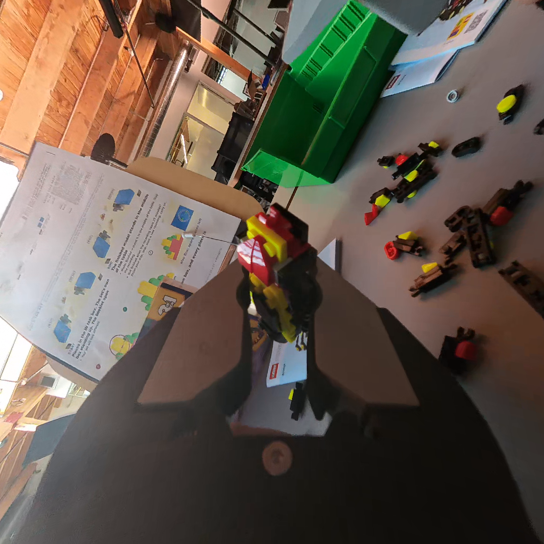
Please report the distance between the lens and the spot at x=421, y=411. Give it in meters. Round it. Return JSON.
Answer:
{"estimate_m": 0.06}
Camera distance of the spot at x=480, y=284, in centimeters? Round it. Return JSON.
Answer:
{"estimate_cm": 12}
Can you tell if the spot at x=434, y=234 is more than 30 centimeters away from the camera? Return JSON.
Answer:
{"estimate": false}
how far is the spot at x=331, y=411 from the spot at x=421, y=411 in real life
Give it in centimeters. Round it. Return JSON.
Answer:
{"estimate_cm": 2}
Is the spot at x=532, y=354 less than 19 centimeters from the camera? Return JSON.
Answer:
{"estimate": true}
